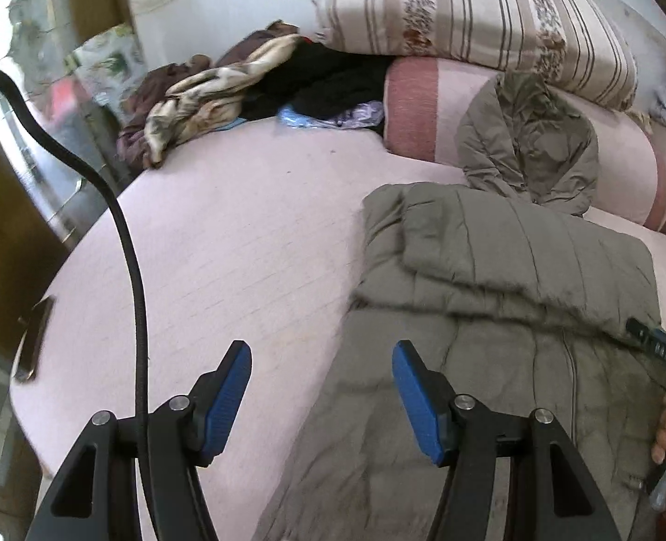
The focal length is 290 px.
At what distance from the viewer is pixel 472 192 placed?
0.293 m

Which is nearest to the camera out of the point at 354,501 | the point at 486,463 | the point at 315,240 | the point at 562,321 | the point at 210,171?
the point at 486,463

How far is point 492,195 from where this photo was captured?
0.293 meters

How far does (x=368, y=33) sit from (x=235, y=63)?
1.030 feet

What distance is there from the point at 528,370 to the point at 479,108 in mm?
361

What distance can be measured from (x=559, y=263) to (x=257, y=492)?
1.178 feet

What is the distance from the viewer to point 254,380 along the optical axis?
0.247m

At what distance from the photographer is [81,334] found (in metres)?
0.274

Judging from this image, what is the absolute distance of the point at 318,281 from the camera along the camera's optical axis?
32.3 cm

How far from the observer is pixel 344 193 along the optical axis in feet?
1.409

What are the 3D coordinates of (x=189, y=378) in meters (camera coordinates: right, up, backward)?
(-0.142, -0.108, -0.245)

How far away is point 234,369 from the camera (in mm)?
94

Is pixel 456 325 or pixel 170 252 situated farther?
pixel 170 252

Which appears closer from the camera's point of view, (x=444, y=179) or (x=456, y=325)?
(x=456, y=325)

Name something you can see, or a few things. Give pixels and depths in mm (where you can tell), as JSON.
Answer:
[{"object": "phone", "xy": [36, 337]}, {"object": "pink bed sheet", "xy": [231, 249], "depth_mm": 361}, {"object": "large olive-grey quilted hooded jacket", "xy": [501, 286], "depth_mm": 228}, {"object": "pink bolster", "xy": [422, 110], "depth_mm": 473}, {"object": "striped quilt", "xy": [473, 12]}]

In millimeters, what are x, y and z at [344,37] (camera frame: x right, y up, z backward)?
(31, 494, -458)

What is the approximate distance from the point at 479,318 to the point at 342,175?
319 mm

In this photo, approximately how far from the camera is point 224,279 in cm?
32.8
